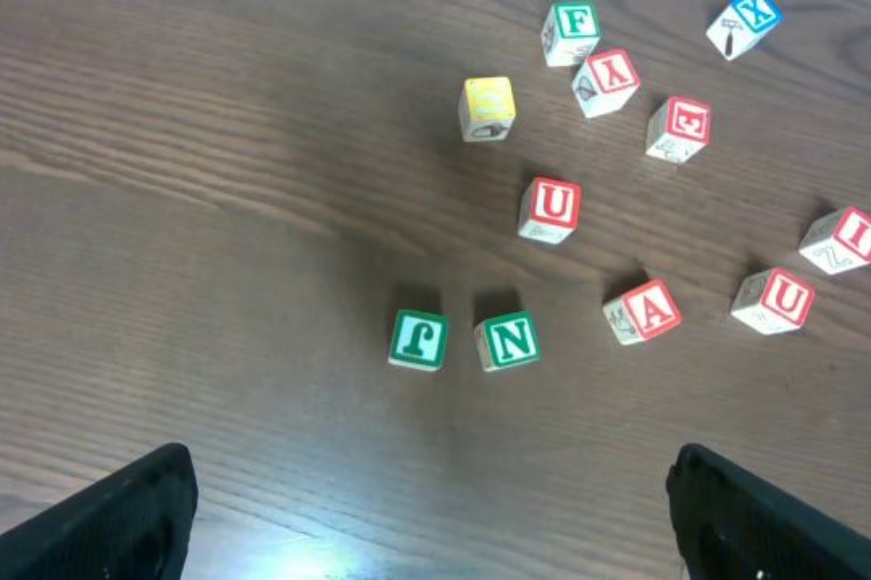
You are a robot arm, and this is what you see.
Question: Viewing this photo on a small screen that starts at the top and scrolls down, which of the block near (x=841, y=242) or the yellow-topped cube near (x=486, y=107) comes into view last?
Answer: The block.

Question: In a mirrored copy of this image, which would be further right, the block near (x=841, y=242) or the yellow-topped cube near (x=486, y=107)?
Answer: The yellow-topped cube.

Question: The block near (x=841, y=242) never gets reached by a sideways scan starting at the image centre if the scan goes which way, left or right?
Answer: Left.

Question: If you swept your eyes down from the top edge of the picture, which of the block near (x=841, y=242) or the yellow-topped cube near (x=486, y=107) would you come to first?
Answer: The yellow-topped cube.

